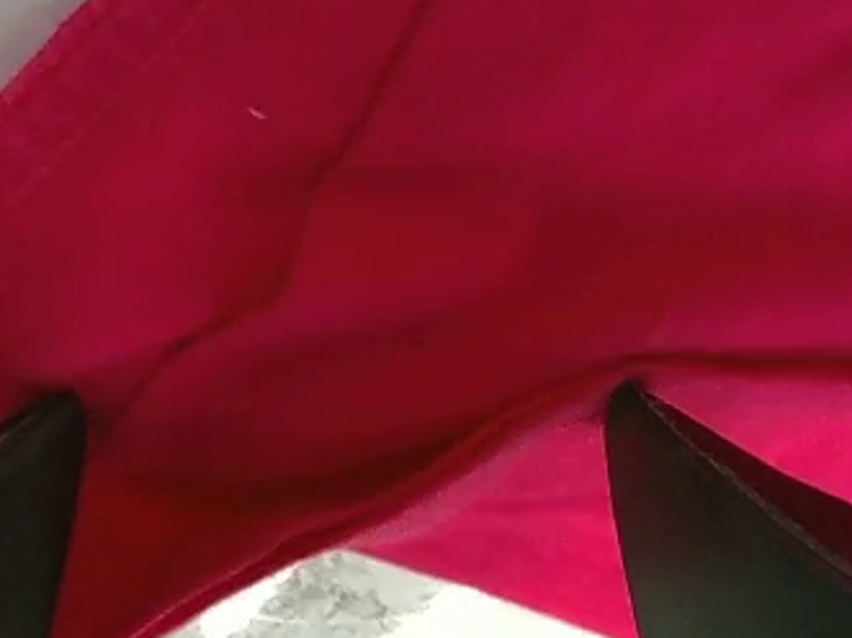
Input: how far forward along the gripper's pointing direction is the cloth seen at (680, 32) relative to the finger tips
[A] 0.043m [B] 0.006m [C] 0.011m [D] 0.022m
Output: [D]
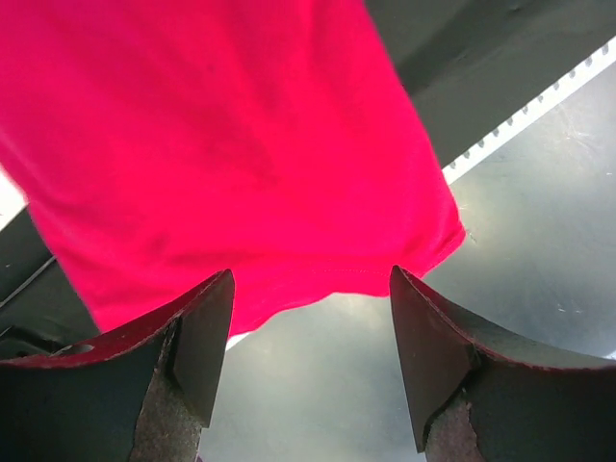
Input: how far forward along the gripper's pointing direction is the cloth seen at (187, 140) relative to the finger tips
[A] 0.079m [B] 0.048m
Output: [A]
